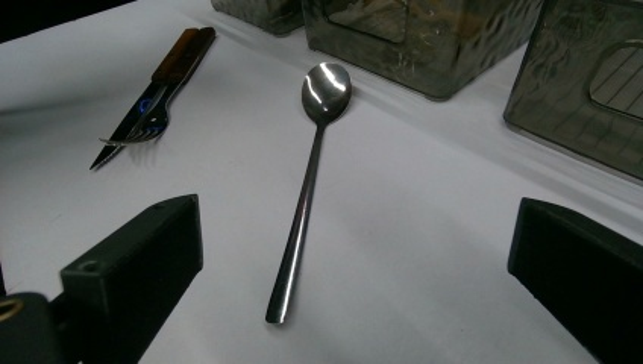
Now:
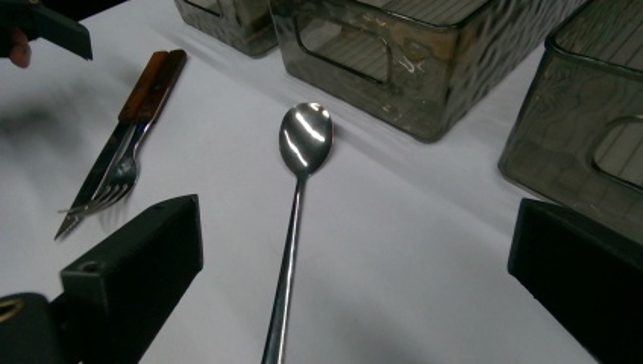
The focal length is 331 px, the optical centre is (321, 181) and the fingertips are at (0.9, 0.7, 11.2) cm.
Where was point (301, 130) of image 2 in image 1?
[324, 80]
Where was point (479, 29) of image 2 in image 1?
out of view
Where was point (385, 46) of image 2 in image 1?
[404, 6]
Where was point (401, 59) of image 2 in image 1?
[416, 20]
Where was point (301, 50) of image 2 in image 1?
[325, 22]
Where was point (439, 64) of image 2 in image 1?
[450, 24]
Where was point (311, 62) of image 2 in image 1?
[333, 35]
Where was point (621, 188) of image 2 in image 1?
[618, 119]
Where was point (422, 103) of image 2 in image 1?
[434, 61]
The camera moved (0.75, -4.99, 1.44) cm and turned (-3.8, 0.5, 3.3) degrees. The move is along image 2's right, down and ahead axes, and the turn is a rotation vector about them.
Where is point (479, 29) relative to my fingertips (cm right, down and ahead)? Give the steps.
In image 1: out of view, so can't triangulate
Depth ~ 16.5 cm
Right of the camera ~ 8.0 cm
Down from the camera ~ -7.7 cm
Offset = (right, down, depth) - fingertips = (8.0, -7.7, 16.5) - (0.9, 0.7, 11.2) = (7.1, -8.4, 5.3) cm
Would closing now pinch that exact spot? no
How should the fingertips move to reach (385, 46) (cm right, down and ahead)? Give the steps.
In image 1: (404, 6)
Lens distortion: small
Without the rotation = (404, 6) rotated by (3.8, -0.5, -3.3) degrees = (393, -27)
Shift in y = -27 - 46 = -73 px
Pixels from centre = -27 - 181 = -208 px
Depth = (focal length * move down - pixels from centre * move ahead) / shift = (331 * (-4.99) - (-208) * 1.44) / (-73) = (-1651.69 - (-299.52)) / (-73) = -1352.17 / (-73) = 18.5 cm
Right of the camera = (x - centre x) * depth / focal length = (385 - 321) * 18.5 / 331 = 3.6 cm
Down from the camera = (y - centre y) * depth / focal length = (46 - 181) * 18.5 / 331 = -7.5 cm
Offset = (right, down, depth) - fingertips = (3.6, -7.5, 18.5) - (0.9, 0.7, 11.2) = (2.7, -8.2, 7.3) cm
Would closing now pinch that exact spot? no
